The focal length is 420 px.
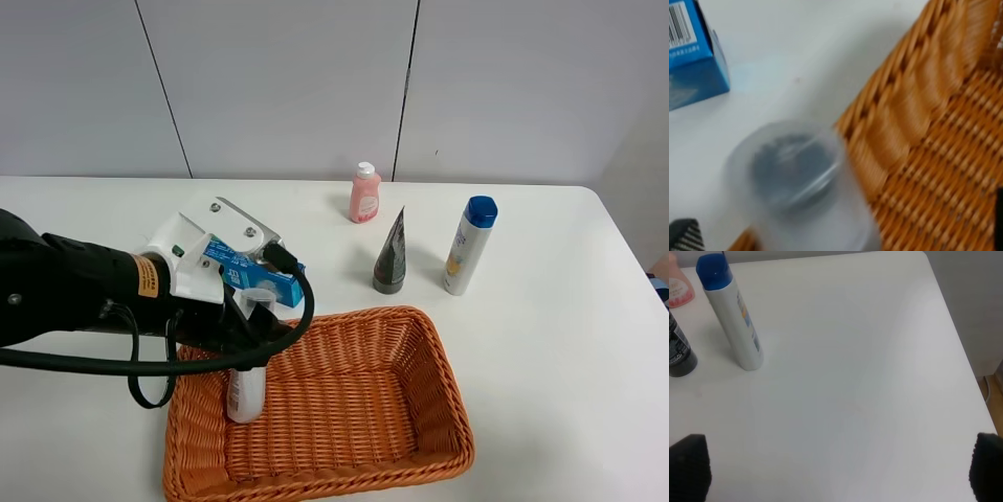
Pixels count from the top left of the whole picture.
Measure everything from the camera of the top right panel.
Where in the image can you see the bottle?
(851, 245)

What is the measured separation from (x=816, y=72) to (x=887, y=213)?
0.380 feet

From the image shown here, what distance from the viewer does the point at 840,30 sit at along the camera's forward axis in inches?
13.10

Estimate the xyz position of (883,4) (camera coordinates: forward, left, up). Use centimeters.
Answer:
(34.4, -3.9, 9.8)

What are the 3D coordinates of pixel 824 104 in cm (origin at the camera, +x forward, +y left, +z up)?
(31.4, 0.9, 1.5)

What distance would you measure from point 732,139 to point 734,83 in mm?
42

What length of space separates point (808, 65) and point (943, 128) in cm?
11.0

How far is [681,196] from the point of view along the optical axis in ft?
0.929

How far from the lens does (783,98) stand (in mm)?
311

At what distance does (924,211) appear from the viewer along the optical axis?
28.5cm

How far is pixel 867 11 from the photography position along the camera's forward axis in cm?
34.0

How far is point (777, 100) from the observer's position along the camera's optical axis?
0.310 metres

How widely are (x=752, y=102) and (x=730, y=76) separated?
25mm

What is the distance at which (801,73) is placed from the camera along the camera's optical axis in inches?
12.53

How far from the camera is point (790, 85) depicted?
12.38 inches
